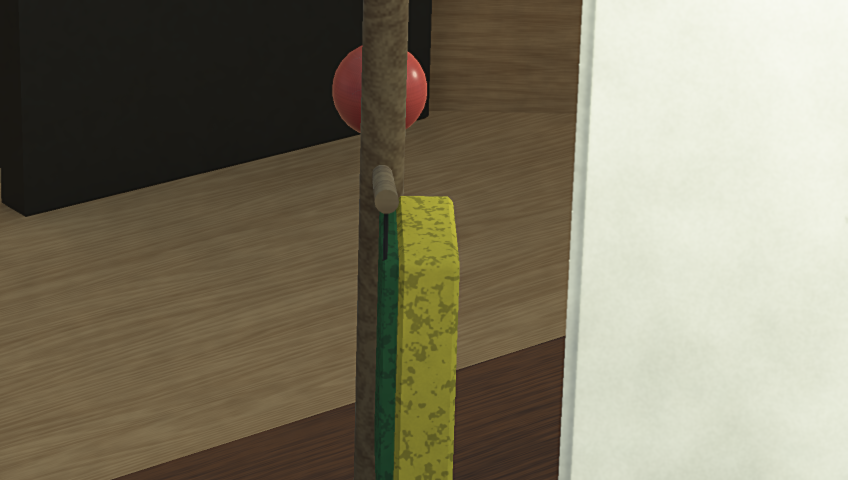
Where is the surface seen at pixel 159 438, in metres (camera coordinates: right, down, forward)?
(-0.277, 0.208, 2.925)

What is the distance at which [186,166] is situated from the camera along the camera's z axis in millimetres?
3614

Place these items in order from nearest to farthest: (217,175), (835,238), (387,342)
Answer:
(835,238), (387,342), (217,175)

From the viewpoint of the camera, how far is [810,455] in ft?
2.005

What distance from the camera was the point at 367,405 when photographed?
3.950ft

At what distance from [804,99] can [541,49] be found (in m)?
3.283

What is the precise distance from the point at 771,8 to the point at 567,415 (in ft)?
0.355

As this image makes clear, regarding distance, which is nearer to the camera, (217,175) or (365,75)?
(365,75)

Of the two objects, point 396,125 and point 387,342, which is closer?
point 387,342

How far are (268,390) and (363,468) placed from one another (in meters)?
1.830

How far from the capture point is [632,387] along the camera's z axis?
0.617m

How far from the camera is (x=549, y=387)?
1572mm

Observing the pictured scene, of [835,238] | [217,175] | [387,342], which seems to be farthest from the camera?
[217,175]

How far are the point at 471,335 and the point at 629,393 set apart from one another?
8.438 ft

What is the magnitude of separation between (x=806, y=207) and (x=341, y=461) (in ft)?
2.975

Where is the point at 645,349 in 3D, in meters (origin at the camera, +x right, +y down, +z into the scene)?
(0.049, 0.024, 0.613)

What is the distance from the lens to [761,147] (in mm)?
588

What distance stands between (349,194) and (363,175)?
2419 mm

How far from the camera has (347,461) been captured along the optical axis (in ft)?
4.856

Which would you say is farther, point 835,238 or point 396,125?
point 396,125

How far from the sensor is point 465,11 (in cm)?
383.3

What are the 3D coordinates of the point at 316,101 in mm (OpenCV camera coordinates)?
(-143, -184, 3718)

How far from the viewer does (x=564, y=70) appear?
3868mm
